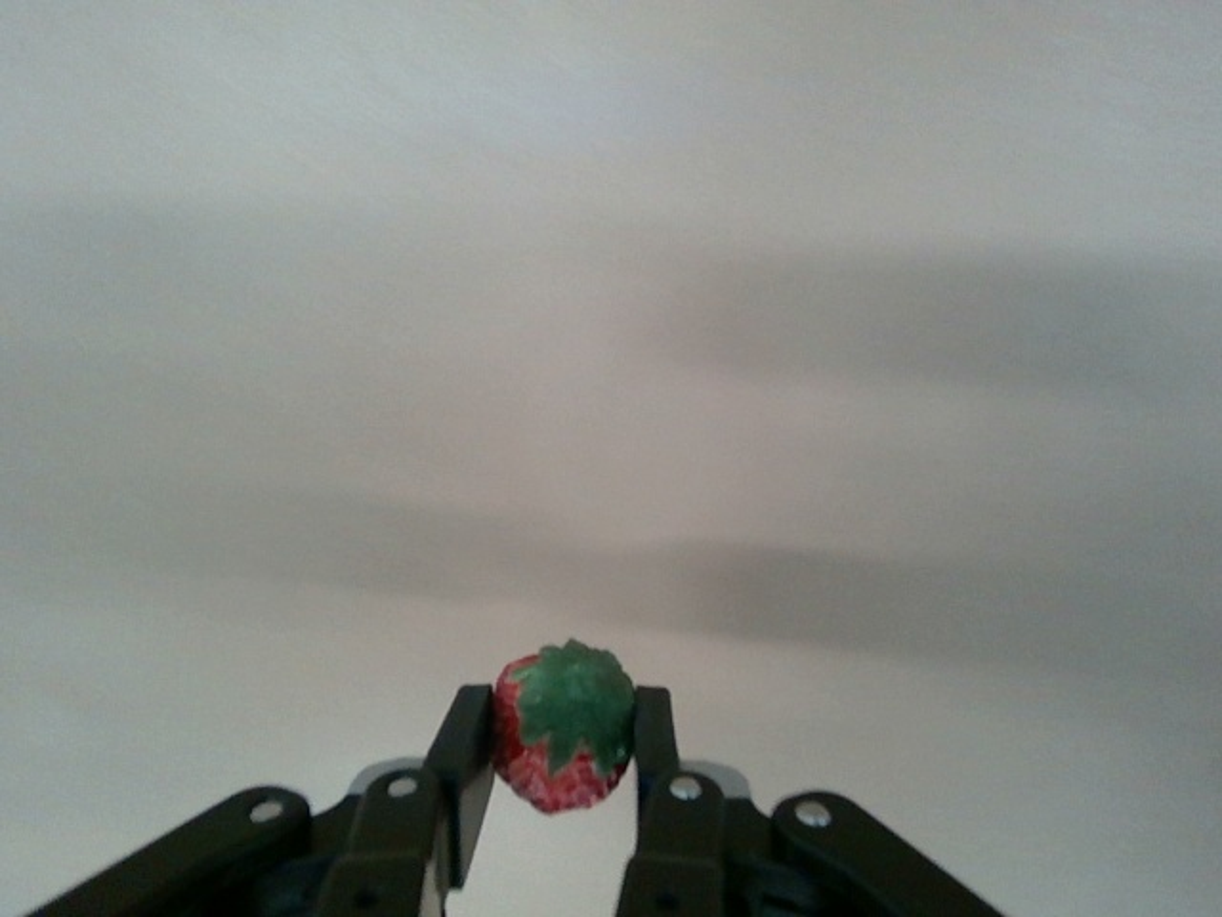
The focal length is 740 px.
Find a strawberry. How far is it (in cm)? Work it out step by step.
Location: (562, 702)
Endpoints: (563, 648), (563, 810)
Span in the image = 810 - 648 = 162 px
Real span: about 3.0 cm
Depth = focal length * real span / span in the image = 740 * 3.0 / 162 = 13.7 cm
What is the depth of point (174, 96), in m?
0.211
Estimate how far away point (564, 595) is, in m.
0.256
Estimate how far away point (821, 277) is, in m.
0.208
